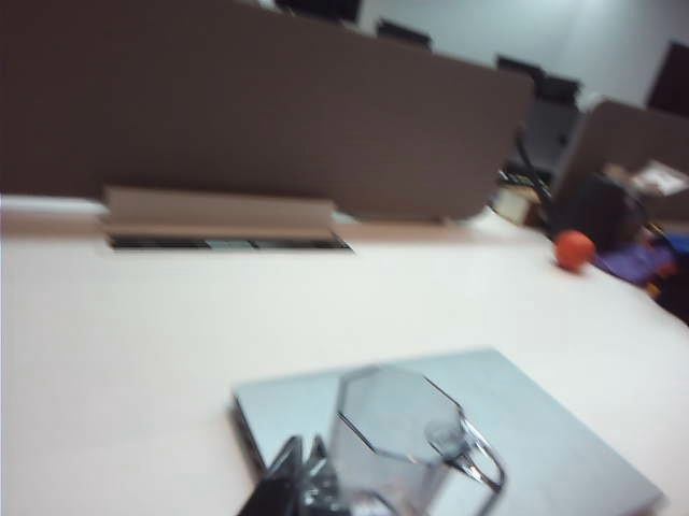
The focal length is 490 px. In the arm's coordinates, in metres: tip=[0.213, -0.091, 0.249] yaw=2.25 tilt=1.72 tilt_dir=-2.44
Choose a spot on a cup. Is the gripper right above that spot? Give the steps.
Cup: at (394, 431)
Going straight down, the gripper lands: below the picture
Gap right in the picture ~ 0.054 m
Gap up in the picture ~ 0.154 m
Picture right, in the arm's axes = (cos(yaw), sin(yaw)) = (cos(2.25), sin(2.25)) = (-0.628, 0.778)
Picture up, in the arm's axes = (-sin(yaw), cos(yaw)) = (-0.778, -0.628)
Move = gap right * picture right + gap up * picture up = 0.054 * (-0.628, 0.778) + 0.154 * (-0.778, -0.628) = (-0.154, -0.055) m
New position = tip + move = (0.213, -0.091) + (-0.154, -0.055) = (0.059, -0.146) m
Distance to move = sqrt((-0.154)**2 + (-0.055)**2) = 0.164 m
Lined up (within 0.02 m)? 0.164 >= 0.02, so no
